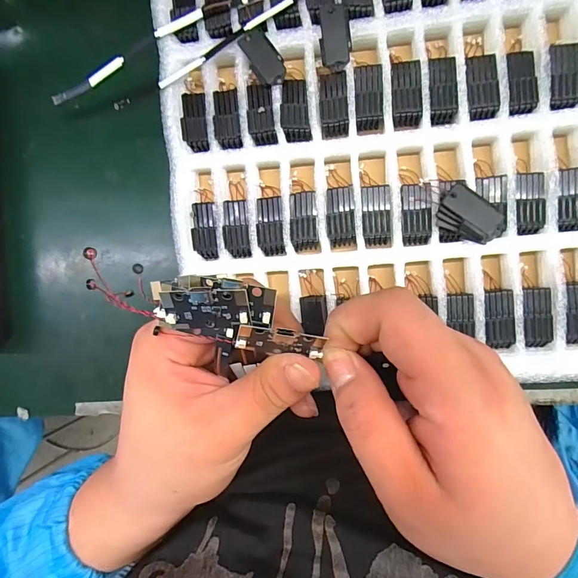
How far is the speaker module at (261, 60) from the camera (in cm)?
26.6
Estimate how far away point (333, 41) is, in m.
0.255
